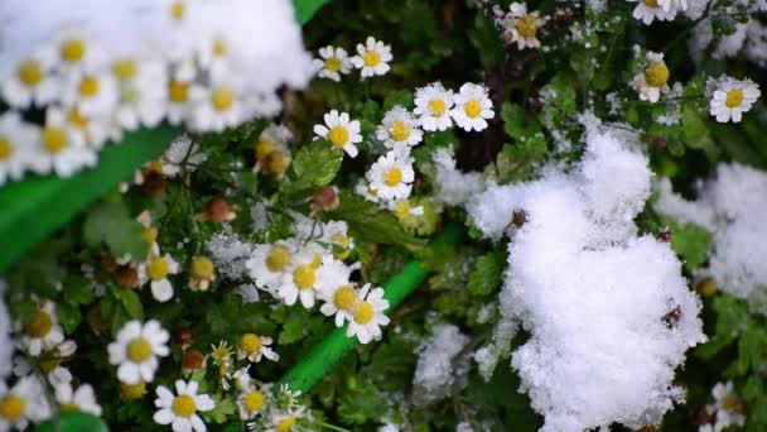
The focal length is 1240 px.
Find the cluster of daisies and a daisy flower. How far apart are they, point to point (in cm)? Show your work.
Cluster of daisies: pixel (408, 137), depth ≈ 45.8 cm
Daisy flower: pixel (139, 350), depth ≈ 39.6 cm
Offset across the image ≈ 11.3 cm
Depth offset = 45.8 - 39.6 = 6.2 cm
Straight-line distance = √(offset across the image² + depth offset²) = √(11.3² + 6.2²) = 12.9 cm
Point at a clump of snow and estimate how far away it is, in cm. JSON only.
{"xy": [440, 365], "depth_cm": 50.2}
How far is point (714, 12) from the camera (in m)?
0.505
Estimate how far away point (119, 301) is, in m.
0.403
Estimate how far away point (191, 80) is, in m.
0.368
